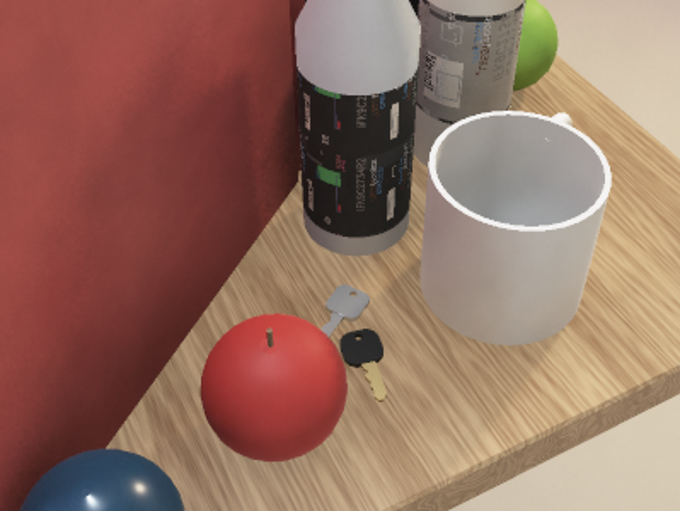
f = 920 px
Operator: In this picture, how far from the camera is the mug at <501, 261>?
Robot: Roughly 43.7 centimeters from the viewpoint.
Operator: From this vantage point, how far off is the key at <365, 356>?
Robot: Roughly 47.4 centimeters.
Operator: What distance separates the point at <481, 84> from the camera?
Robot: The point at <481, 84> sits about 52.1 centimeters away.
Operator: Tell me the distance from the viewpoint to the point at <106, 280>.
Robot: I'd say 39.5 centimeters.
Operator: How far does the camera sit from the point at <585, 232>?
Robot: 43.5 centimeters, roughly.
Operator: how far away is the point at <94, 416> from the camera in this shot
Robot: That's 42.3 centimeters.
Operator: please estimate depth for the point at <580, 205>
Robot: The camera is 48.8 centimeters from the point at <580, 205>.
